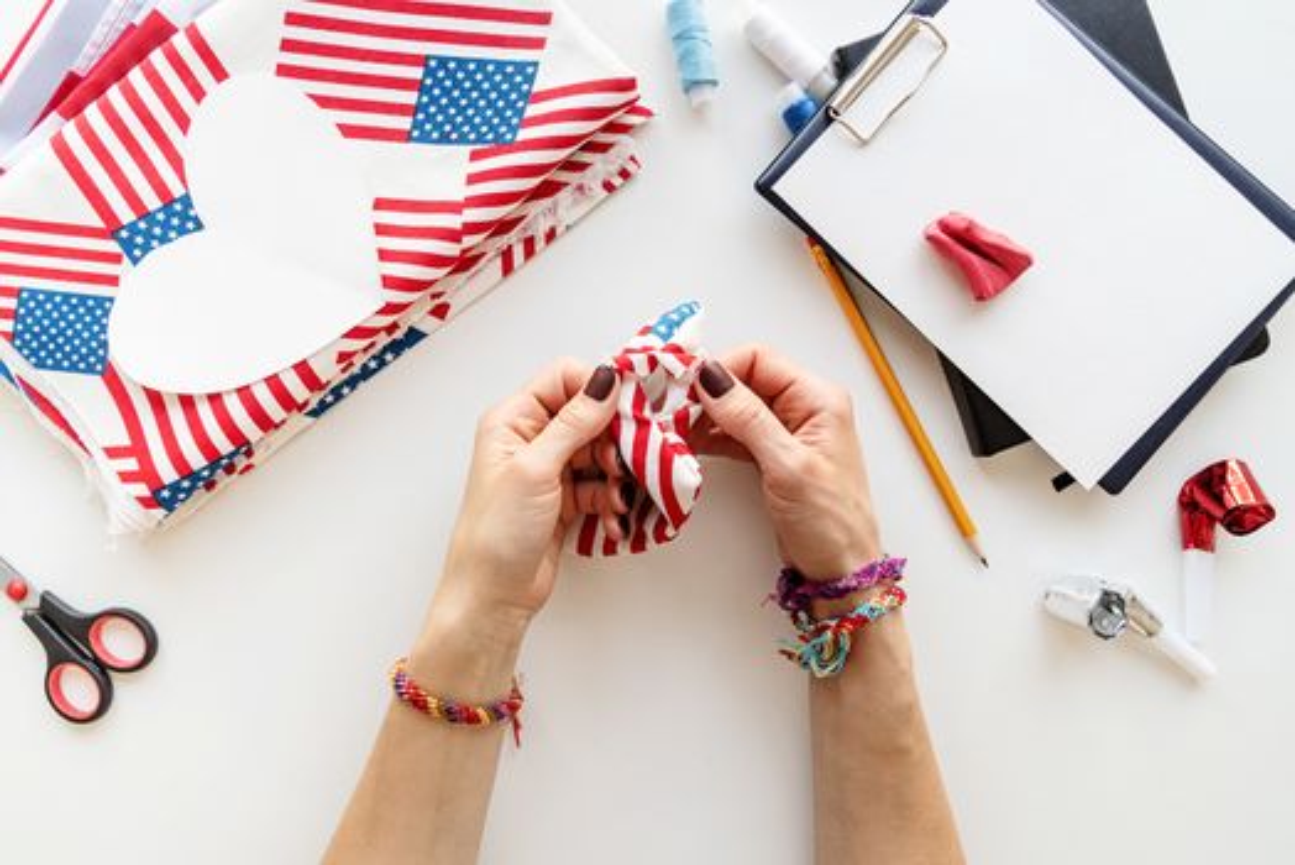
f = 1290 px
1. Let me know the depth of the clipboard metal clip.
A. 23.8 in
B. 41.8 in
A.
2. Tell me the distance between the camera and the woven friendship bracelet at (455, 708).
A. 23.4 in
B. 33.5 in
A.
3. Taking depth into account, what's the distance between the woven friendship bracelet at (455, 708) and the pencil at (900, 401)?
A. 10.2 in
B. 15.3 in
A.
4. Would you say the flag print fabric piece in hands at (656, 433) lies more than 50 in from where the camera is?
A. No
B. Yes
A.
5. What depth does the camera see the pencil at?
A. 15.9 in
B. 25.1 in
B.
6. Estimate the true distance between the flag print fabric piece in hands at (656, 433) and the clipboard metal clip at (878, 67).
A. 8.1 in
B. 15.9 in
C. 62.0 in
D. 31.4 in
A.
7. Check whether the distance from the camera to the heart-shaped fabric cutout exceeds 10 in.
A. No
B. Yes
B.
